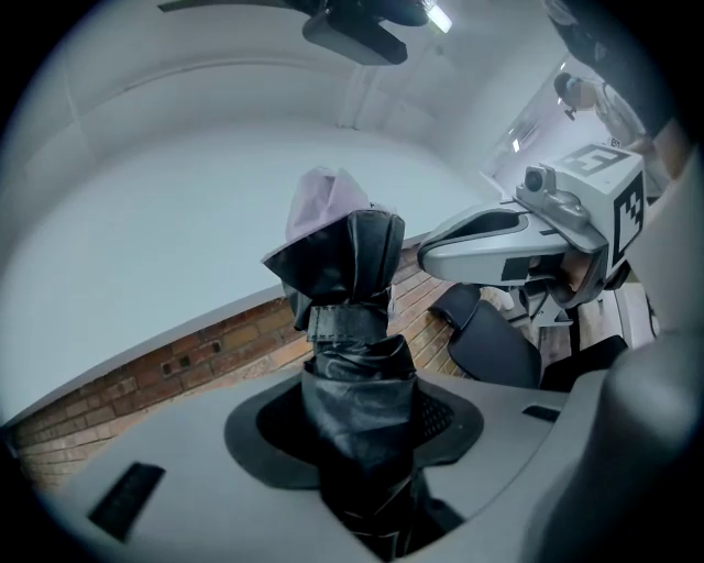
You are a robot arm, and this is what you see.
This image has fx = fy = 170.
Prompt: Which is the more faraway one, the point at 450,208 or the point at 463,176?
Response: the point at 463,176

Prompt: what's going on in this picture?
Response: a fisheye view of a room with a shiny black, strapped bundle topped with pale purple material in the middle, a white device with black and white square markers on the right, and a white and brick wall behind.

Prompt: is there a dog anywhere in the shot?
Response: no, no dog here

Prompt: i need the depth for the point at 349,290
Response: ~9.1 centimeters

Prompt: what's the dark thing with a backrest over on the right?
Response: a black chair

Prompt: Give me the direct distance from the point at 349,290 to the point at 463,176.
Response: ~307.5 centimeters

Prompt: What distance is the point at 228,330 from the camera at?
Response: ~45.7 centimeters

